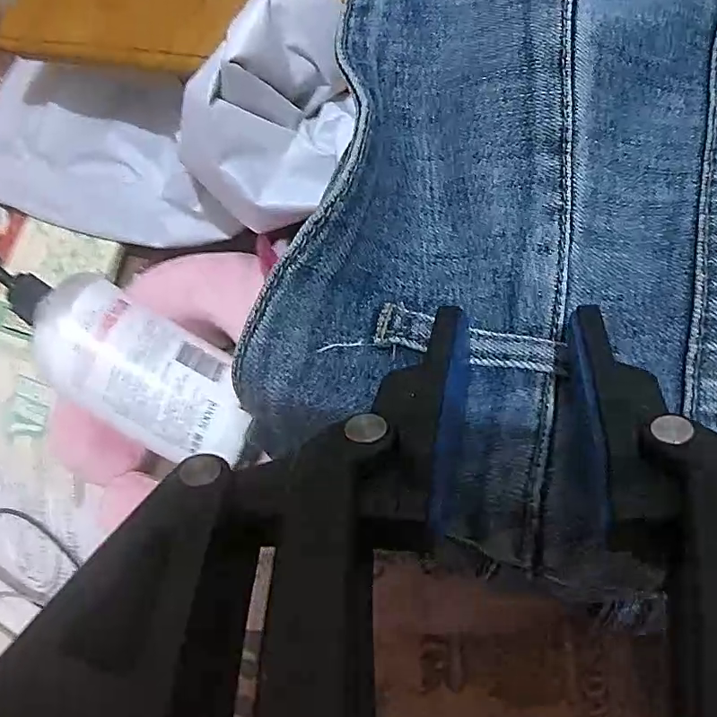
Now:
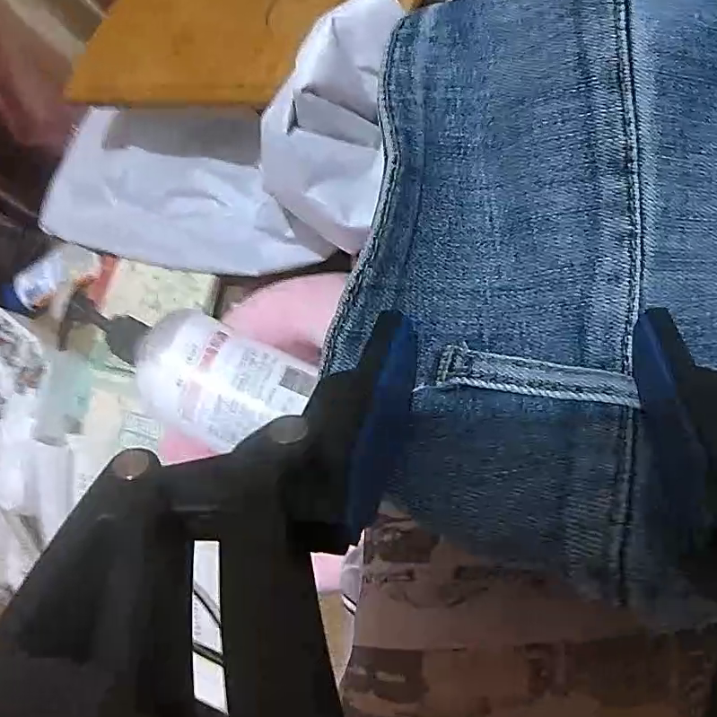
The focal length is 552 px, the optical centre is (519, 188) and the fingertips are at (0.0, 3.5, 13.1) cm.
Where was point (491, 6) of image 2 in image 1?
out of view
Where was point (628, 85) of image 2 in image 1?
[568, 72]
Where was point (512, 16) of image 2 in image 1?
out of view
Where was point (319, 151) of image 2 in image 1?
[236, 125]
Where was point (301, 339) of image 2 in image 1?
[199, 316]
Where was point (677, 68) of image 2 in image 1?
[613, 63]
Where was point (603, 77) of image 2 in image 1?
[545, 62]
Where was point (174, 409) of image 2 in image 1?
[67, 377]
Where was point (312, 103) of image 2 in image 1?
[238, 76]
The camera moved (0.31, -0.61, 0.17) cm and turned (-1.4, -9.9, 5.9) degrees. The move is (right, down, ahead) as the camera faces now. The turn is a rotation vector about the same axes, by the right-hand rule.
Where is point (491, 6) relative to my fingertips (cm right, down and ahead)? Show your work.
In image 1: out of view, so can't triangulate
Depth by eye ≈ 15.0 cm
Right of the camera ≈ -0.8 cm
Down from the camera ≈ -5.1 cm
From the fingertips = (right, down, depth) - fingertips = (-0.8, -5.1, 15.0) - (0.0, 3.5, 13.1) = (-0.8, -8.6, 1.9) cm
Between the fingers? no
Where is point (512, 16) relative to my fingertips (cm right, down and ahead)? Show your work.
In image 1: out of view, so can't triangulate
Depth by eye ≈ 14.8 cm
Right of the camera ≈ -0.2 cm
Down from the camera ≈ -4.8 cm
From the fingertips = (right, down, depth) - fingertips = (-0.2, -4.8, 14.8) - (0.0, 3.5, 13.1) = (-0.2, -8.3, 1.7) cm
Between the fingers? no
